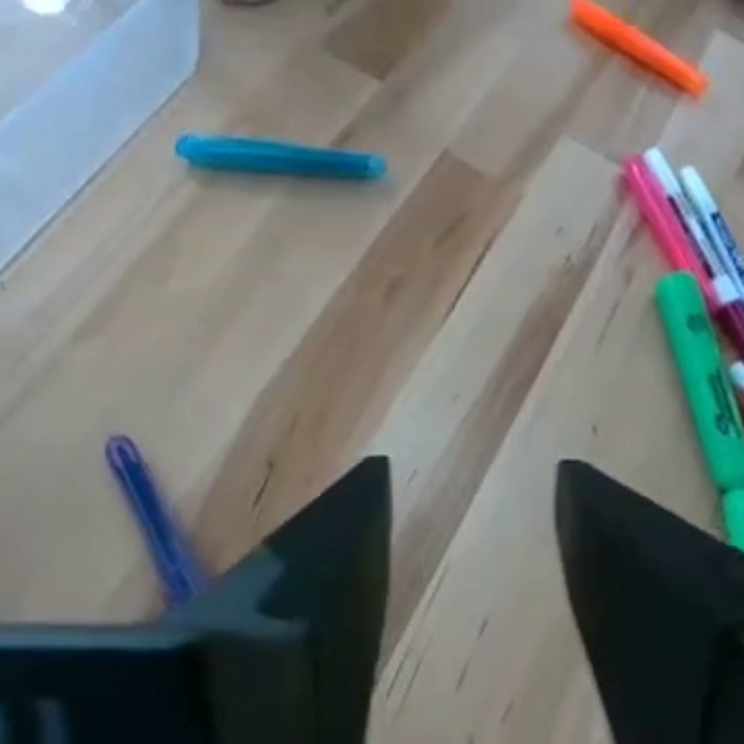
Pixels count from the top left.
Query: Is the blue marker at <153, 519> less than 0.06 metres from where the fingers end?
Result: no
